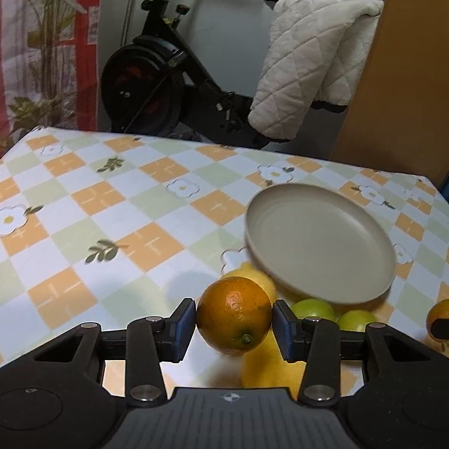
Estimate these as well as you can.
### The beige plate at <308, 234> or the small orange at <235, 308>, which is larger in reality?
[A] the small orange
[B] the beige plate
[B]

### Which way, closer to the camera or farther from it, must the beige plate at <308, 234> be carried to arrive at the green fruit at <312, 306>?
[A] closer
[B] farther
[A]

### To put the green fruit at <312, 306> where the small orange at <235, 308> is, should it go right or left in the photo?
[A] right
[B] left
[B]

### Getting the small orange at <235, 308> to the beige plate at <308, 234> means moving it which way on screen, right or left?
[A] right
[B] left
[A]

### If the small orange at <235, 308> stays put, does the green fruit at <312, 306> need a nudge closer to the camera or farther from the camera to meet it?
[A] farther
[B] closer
[B]

